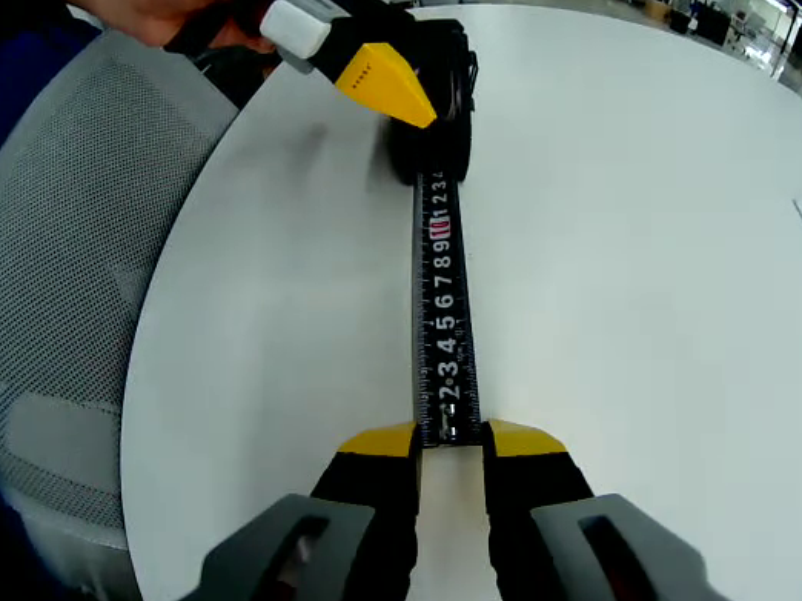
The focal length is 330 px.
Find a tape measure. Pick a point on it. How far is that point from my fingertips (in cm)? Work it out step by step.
Where the fingertips would meet: pixel (452, 419), depth: about 12.5 cm
Tape measure: pixel (449, 414), depth: about 11.4 cm
Forward = object depth - fingertip depth = 11.4 - 12.5 = -1.1 cm
Right of the fingertips: about -0.2 cm
Down from the fingertips: about -0.8 cm
Straight-line distance = sqrt(forward^2 + right^2 + down^2) = sqrt((-1.1)^2 + (-0.2)^2 + (-0.8)^2) = 1.4 cm
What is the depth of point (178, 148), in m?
0.23
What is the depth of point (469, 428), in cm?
11.2
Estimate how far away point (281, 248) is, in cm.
17.9
